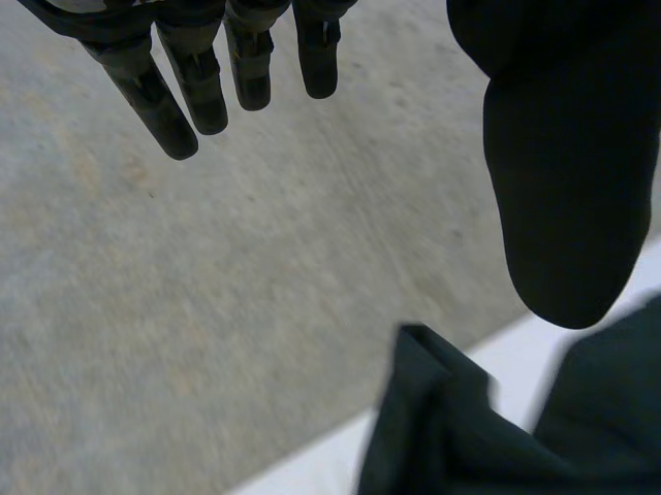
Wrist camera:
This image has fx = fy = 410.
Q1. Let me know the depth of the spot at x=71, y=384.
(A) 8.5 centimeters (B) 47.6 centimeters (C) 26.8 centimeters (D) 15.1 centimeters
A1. B

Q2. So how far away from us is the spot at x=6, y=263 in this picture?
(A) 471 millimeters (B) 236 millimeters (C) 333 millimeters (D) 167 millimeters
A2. A

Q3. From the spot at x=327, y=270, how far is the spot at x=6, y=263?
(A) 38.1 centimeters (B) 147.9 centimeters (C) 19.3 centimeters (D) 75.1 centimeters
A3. A

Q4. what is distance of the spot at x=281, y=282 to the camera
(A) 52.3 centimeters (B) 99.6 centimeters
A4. A

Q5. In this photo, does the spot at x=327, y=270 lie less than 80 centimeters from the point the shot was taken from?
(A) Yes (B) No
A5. A

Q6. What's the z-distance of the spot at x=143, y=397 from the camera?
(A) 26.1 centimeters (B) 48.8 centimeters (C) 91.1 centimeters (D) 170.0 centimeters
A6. B

